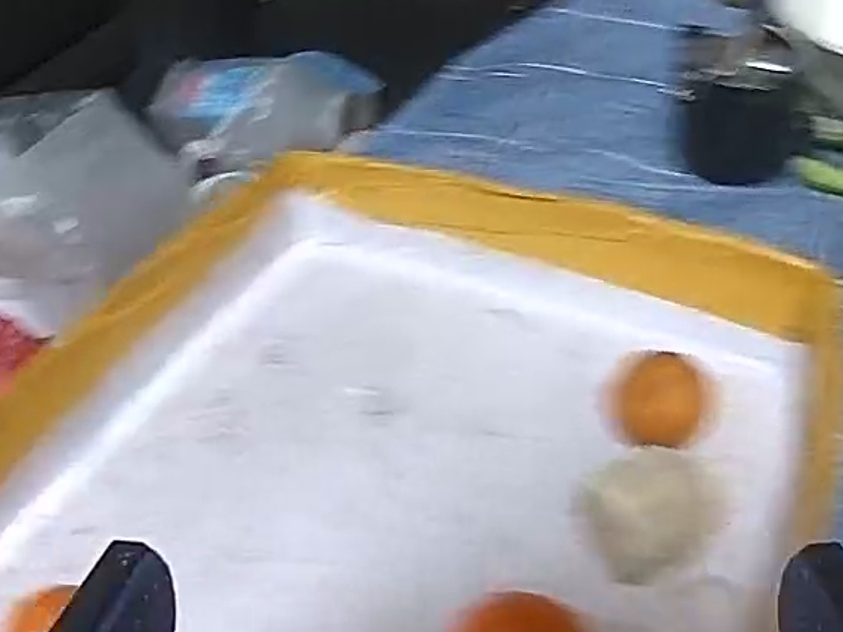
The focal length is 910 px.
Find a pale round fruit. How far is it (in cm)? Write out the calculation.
Location: (650, 513)
Edges: (592, 539), (713, 479)
Apparent size = √((713 - 592)² + (539 - 479)²) = 135 px
Real size ≈ 3.4 cm
Depth = focal length × real size / apparent size = 910 × 3.4 / 135 = 22.9 cm
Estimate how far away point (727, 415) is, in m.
0.269
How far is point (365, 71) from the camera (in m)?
0.972
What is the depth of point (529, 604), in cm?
19.7
